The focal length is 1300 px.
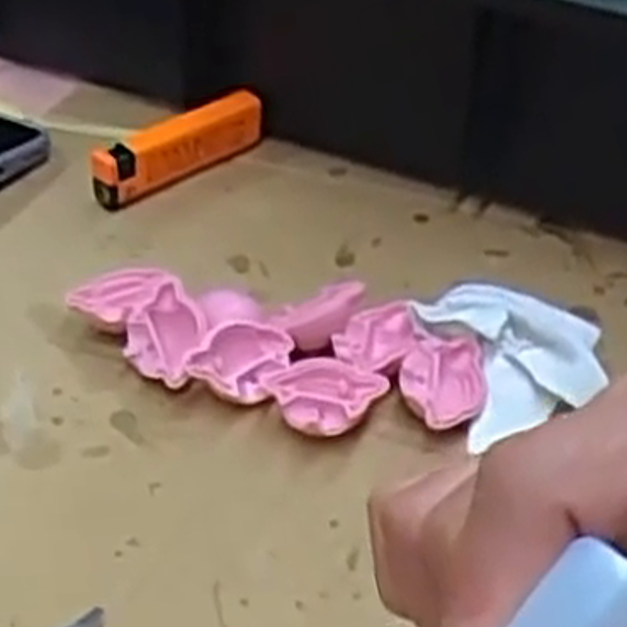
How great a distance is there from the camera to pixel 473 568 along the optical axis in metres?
0.209

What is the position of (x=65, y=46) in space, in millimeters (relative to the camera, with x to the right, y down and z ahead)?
(-117, -125, 620)

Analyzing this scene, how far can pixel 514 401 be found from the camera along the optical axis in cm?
43.6

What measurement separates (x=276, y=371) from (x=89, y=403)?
0.062m

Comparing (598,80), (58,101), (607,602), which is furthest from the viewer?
(58,101)

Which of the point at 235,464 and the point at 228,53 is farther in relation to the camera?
the point at 228,53

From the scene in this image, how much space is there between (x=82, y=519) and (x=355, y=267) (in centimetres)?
16.2

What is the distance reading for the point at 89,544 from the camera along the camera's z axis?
37.6cm

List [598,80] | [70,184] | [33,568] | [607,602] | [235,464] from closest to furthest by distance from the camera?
[607,602]
[33,568]
[235,464]
[598,80]
[70,184]

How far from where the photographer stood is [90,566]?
1.202 ft

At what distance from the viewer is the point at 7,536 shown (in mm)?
378

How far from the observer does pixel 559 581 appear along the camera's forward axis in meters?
0.207

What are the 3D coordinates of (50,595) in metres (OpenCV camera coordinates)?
(-0.074, 0.079, 0.359)

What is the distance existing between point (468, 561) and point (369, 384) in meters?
0.211

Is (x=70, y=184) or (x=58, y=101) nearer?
(x=70, y=184)

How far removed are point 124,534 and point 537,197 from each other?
0.774 feet

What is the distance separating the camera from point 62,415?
41.8 cm

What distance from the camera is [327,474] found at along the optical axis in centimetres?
40.6

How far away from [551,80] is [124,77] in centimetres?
20.4

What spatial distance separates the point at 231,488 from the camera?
39.8 cm

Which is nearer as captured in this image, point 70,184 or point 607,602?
point 607,602

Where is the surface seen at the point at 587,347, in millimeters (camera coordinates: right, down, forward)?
(92, 12, 444)

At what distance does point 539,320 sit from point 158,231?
0.151m
